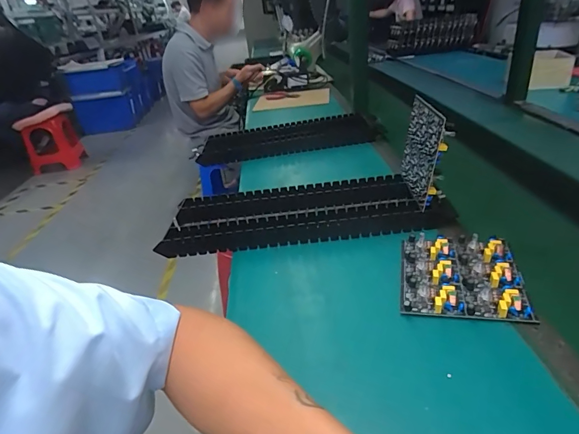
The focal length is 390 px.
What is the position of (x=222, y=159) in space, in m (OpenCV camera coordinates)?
(-0.153, -0.134, 0.903)

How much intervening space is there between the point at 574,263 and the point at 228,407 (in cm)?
45.5

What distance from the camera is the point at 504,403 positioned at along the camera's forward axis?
321 mm

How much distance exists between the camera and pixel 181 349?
342 millimetres

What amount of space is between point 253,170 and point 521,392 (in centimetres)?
67.3

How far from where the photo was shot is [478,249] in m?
0.48

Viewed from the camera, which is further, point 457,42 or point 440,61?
point 457,42

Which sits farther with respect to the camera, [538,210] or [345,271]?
[538,210]

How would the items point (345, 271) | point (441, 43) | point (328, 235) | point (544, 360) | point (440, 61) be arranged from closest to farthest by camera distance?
point (544, 360)
point (345, 271)
point (328, 235)
point (440, 61)
point (441, 43)

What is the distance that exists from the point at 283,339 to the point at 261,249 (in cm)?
17.5

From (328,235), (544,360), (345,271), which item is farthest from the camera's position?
(328,235)

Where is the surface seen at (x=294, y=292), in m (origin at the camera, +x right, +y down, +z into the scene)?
(0.008, 0.095, 0.488)

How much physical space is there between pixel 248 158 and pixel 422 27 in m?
1.35

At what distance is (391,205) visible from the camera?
22.82 inches

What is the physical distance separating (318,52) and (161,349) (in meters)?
1.63

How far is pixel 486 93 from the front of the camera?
45.55 inches

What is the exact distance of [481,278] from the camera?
1.438 feet

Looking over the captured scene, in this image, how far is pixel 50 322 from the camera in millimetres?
275

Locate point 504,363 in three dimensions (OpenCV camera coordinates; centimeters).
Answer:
(19.8, 13.5, 35.0)

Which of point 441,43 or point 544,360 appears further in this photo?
point 441,43

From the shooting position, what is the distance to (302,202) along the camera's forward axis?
641 mm

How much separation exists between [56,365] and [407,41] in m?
1.97

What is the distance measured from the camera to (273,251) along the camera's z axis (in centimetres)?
57.4
